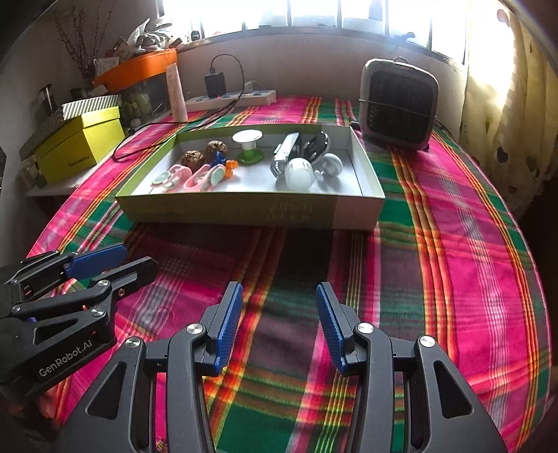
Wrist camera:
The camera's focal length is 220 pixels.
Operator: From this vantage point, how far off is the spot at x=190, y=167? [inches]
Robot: 8.9 inches.
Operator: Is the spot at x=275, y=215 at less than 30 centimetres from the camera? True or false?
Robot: True.
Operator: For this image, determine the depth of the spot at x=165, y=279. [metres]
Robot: 0.147 metres.
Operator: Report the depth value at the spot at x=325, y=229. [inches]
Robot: 6.7 inches.
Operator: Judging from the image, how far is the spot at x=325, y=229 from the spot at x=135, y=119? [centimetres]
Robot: 65.1 centimetres.
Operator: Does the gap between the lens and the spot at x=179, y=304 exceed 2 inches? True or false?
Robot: True.
